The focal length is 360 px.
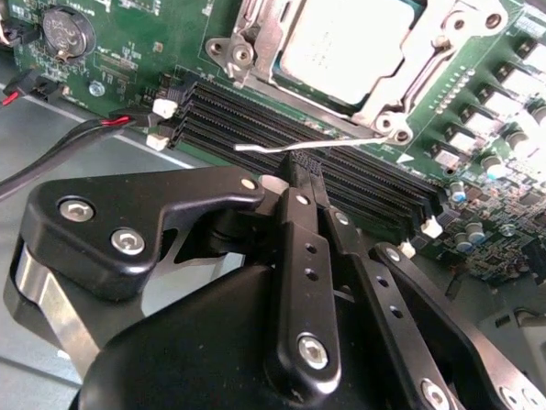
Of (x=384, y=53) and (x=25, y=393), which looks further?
(x=384, y=53)

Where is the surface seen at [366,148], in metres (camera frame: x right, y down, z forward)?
(0.046, -0.028, 0.179)

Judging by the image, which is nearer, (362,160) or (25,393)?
(25,393)

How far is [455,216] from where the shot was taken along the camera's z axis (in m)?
0.18

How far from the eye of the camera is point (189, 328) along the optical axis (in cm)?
6.6

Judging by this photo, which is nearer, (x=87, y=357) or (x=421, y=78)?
(x=87, y=357)

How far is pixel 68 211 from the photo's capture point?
7.3 centimetres

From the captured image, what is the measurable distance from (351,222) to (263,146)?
0.07 metres

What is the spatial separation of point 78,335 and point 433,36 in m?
0.15

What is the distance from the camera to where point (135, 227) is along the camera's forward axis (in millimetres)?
78

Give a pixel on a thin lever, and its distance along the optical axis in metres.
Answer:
(308, 146), 0.180 metres

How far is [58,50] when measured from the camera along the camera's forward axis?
165mm

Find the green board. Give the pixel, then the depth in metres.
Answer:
[139,27], 0.158 metres

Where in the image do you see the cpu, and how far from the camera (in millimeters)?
(340, 31), 138 millimeters

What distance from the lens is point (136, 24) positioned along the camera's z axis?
15.7 cm

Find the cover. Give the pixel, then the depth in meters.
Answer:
(432,49), 0.138 meters

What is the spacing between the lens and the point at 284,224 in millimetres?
105

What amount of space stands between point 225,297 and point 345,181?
0.424 feet

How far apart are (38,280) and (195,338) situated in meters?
0.04

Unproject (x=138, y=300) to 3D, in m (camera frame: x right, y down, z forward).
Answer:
(-0.028, 0.020, 0.075)

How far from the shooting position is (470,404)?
0.08 metres
